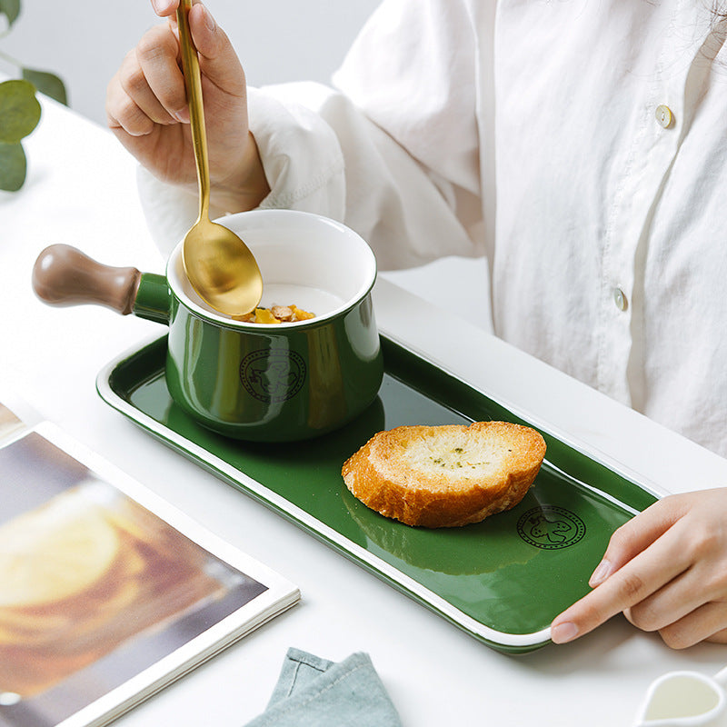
Q1. Is the green saucepan more than 30 cm wide, edge to edge?
A) No B) Yes
A1. A)

Q2. Is the wooden handle at (x=83, y=280) more than 1 cm wide, edge to edge?
A) No B) Yes
A2. B)

Q3. bigger one? the toasted bread slice vs the wooden handle at (x=83, y=280)
A) the toasted bread slice B) the wooden handle
A3. A)

Q4. Give me the depth of the wooden handle at (x=83, y=280).
A) 43 cm B) 23 cm C) 150 cm D) 80 cm
A4. D)

Q5. So how far is the green saucepan at (x=253, y=352) from the toasted bread slice at (x=445, y=471)?
A) 12 cm B) 3 cm C) 6 cm
A5. A)

Q6. Need the green saucepan's length.
A) 11 cm B) 65 cm C) 20 cm D) 36 cm
A6. C)

Q7. Estimate how far from the lens the toasted bread slice is.
A) 75 cm B) 35 cm C) 16 cm D) 160 cm
A7. A)

